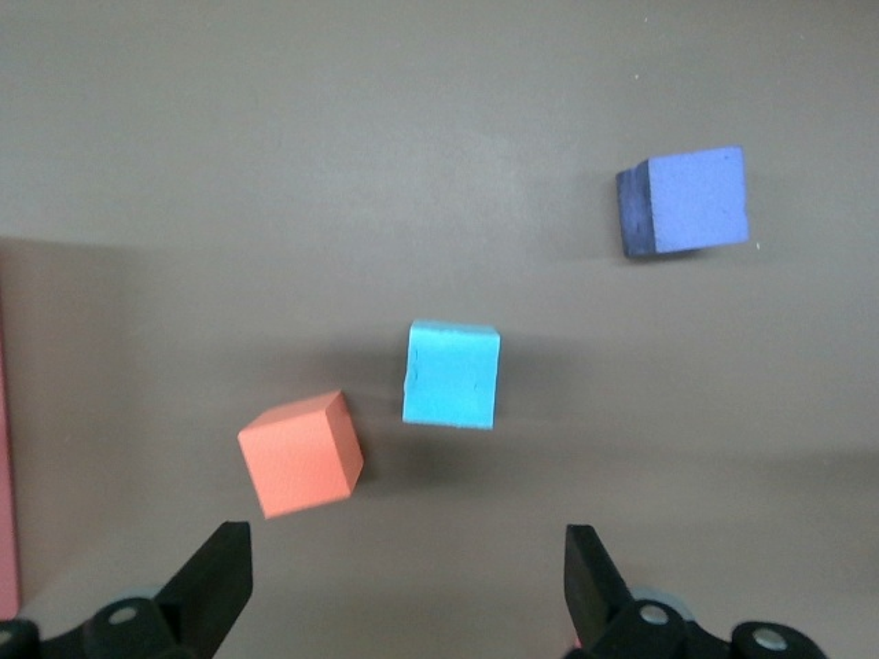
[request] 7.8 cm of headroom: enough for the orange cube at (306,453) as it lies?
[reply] yes
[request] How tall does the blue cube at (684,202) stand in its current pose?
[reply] 6.1 cm
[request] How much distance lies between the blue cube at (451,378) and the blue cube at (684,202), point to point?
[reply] 18.1 cm
